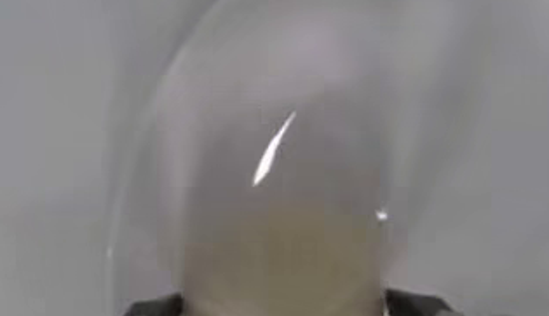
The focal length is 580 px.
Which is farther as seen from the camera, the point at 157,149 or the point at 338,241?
the point at 338,241

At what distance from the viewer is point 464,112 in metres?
0.242

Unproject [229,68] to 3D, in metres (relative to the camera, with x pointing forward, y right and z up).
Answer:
(0.233, -0.018, 0.036)

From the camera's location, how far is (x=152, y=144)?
0.232 m

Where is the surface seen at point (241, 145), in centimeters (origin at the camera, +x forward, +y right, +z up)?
(24.0, -1.4, 0.5)

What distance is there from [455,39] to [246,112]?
0.300 ft

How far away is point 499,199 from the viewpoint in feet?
0.801

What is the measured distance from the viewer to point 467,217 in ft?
0.803

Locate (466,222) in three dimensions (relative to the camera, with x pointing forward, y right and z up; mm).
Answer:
(245, 82, -28)

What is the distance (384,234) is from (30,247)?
0.157m

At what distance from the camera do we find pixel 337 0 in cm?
23.3

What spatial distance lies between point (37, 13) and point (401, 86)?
161 mm

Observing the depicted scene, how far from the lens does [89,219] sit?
0.831 ft

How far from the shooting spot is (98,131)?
25.3cm

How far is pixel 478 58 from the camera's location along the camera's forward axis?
240 millimetres

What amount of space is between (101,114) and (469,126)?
158 mm

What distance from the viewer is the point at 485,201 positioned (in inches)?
9.62

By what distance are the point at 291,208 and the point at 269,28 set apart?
3.14 inches

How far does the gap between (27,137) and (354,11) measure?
152 mm
